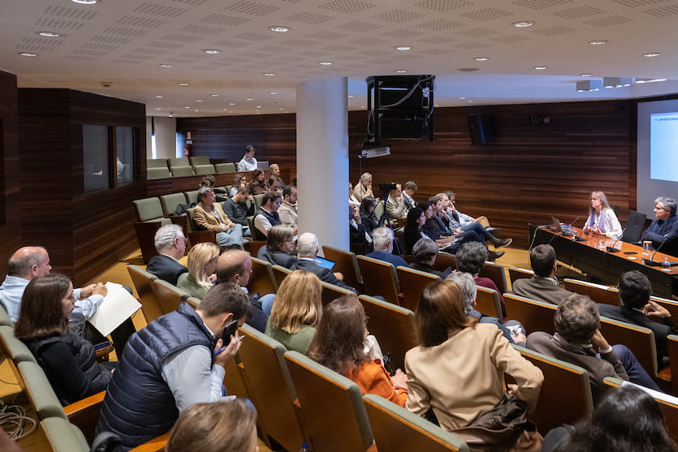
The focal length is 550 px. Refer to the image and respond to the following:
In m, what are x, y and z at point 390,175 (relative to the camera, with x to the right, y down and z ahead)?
(1.31, -1.28, 13.76)

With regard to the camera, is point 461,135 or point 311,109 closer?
point 311,109

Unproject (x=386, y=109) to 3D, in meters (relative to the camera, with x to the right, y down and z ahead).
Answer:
(0.62, -1.50, 6.97)

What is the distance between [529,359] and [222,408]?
5.52 feet

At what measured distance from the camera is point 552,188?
10.8 meters

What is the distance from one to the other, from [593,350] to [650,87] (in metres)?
7.04

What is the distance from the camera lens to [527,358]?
8.97ft

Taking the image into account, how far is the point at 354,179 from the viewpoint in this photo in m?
14.6

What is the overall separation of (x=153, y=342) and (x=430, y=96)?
17.8ft

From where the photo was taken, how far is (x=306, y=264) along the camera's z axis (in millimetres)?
4656

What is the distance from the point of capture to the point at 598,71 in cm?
603

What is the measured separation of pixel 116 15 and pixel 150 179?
8.99 meters

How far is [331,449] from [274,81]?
5.36 meters

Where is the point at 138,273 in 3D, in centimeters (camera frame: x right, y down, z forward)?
(-166, 39, 483)

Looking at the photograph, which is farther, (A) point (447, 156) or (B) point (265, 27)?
(A) point (447, 156)

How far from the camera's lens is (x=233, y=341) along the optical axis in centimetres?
300

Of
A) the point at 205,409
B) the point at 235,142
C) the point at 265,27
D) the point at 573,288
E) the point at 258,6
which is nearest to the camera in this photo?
the point at 205,409

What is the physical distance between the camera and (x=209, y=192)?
8.74 m

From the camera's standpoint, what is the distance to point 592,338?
9.09 ft

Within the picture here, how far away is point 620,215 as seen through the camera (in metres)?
9.73

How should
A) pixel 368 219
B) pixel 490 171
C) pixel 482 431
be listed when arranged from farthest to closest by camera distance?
1. pixel 490 171
2. pixel 368 219
3. pixel 482 431

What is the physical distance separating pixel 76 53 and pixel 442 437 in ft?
15.0

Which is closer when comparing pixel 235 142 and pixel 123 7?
pixel 123 7
